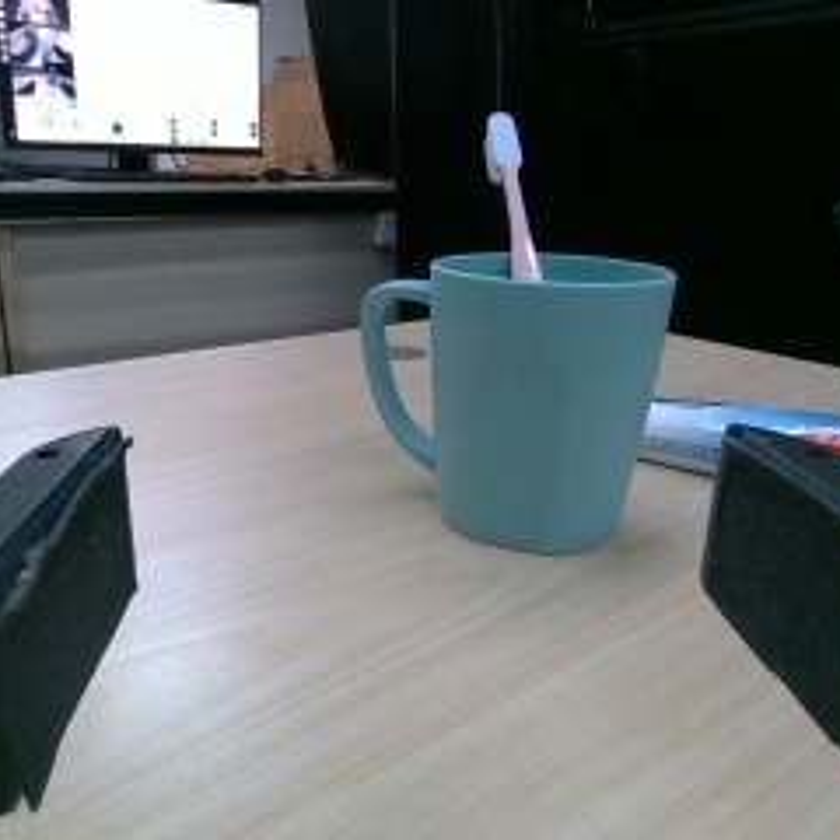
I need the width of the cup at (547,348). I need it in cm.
Approximately 11.1 centimetres.
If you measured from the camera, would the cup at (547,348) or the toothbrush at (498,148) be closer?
The cup.
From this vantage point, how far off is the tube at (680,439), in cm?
Approximately 35.2 centimetres.
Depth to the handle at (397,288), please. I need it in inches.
Approximately 11.9 inches.
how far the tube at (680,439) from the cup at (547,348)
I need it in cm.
Approximately 14.3 centimetres.
